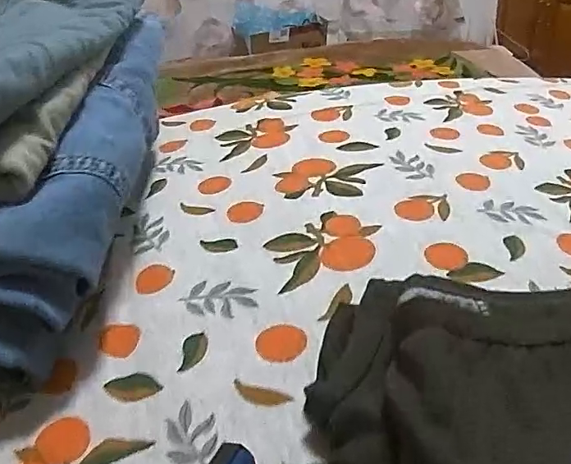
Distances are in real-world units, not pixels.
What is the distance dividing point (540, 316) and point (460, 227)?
9.6cm

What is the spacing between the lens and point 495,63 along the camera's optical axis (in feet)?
4.263

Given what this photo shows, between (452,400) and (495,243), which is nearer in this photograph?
(452,400)

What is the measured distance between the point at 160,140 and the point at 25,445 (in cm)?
24.4

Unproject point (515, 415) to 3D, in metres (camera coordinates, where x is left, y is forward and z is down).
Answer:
(-0.067, 0.131, 0.053)

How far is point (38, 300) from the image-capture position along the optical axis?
17.8cm

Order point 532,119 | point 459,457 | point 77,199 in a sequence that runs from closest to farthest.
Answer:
point 459,457 < point 77,199 < point 532,119

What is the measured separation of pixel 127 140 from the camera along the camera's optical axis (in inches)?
9.58

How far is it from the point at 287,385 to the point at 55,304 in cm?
9.7

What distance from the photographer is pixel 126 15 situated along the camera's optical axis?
0.925 ft

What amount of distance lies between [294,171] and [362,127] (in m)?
0.073

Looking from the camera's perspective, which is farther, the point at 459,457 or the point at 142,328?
the point at 142,328

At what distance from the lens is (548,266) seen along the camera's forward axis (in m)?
0.220

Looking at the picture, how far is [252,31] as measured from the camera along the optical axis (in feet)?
6.023

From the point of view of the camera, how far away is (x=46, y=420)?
18.3 cm

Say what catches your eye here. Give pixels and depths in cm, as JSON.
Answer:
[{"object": "orange-print bedspread", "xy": [427, 170], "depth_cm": 29.8}]

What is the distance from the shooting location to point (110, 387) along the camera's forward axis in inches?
7.62

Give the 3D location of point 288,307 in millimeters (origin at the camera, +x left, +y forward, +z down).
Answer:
(-1, 217, 32)
